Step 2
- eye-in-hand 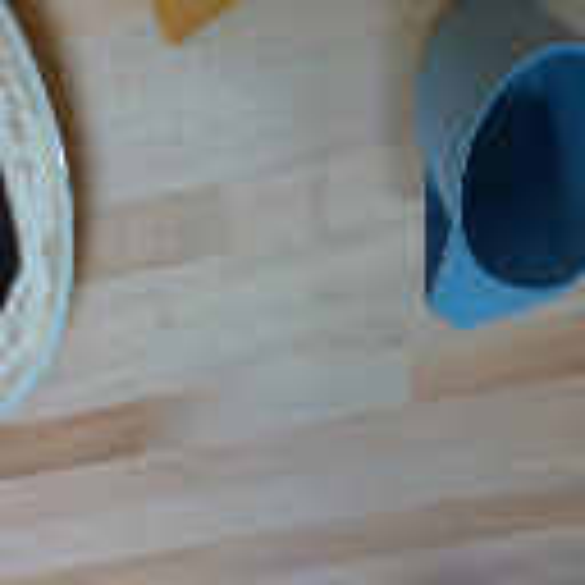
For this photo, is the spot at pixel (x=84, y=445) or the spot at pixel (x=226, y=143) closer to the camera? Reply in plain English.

In the depth comparison of the spot at pixel (x=84, y=445) and the spot at pixel (x=226, y=143), the closer one is the spot at pixel (x=226, y=143).

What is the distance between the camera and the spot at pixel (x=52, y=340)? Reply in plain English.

From the lens, the spot at pixel (x=52, y=340) is about 34.2 centimetres away.

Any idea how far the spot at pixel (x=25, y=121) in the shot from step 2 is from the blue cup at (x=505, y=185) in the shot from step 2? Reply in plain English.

The real-world distance between the spot at pixel (x=25, y=121) in the shot from step 2 and the blue cup at (x=505, y=185) in the shot from step 2 is approximately 26.9 centimetres.

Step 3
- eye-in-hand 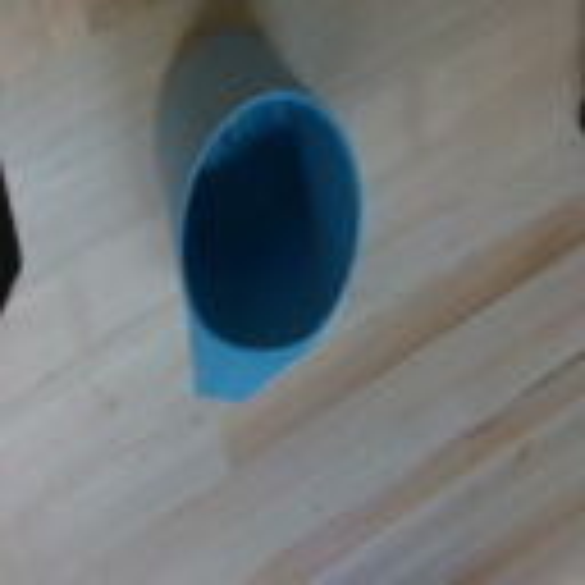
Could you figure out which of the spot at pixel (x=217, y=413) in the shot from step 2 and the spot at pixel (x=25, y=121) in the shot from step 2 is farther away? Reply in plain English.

Looking at the spot at pixel (x=217, y=413) in the shot from step 2 and the spot at pixel (x=25, y=121) in the shot from step 2, the one further back is the spot at pixel (x=217, y=413) in the shot from step 2.

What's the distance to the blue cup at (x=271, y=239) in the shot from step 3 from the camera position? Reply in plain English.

The camera is separated from the blue cup at (x=271, y=239) in the shot from step 3 by 30.1 centimetres.

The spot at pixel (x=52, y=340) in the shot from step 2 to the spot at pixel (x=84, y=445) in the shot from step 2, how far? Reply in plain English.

The distance separating the spot at pixel (x=52, y=340) in the shot from step 2 and the spot at pixel (x=84, y=445) in the shot from step 2 is roughly 7.5 centimetres.

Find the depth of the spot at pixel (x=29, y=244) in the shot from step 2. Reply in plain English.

The spot at pixel (x=29, y=244) in the shot from step 2 appears at a camera distance of 33.6 centimetres.

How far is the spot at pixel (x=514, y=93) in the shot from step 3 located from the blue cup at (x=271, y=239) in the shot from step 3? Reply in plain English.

The spot at pixel (x=514, y=93) in the shot from step 3 and the blue cup at (x=271, y=239) in the shot from step 3 sit about 17.1 centimetres from each other.

